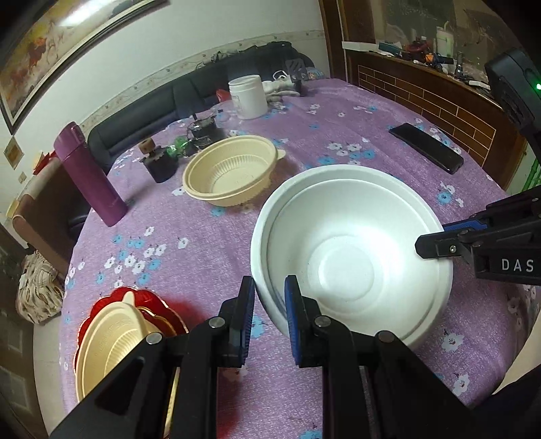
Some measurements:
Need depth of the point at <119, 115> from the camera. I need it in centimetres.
108.4 cm.
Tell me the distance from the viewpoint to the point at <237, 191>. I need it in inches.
9.8 in.
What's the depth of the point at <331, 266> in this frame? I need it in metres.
0.168 m.
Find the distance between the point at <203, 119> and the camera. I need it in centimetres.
41.0 cm.
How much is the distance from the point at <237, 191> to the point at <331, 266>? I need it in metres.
0.143 m.
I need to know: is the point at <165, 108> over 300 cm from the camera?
No.
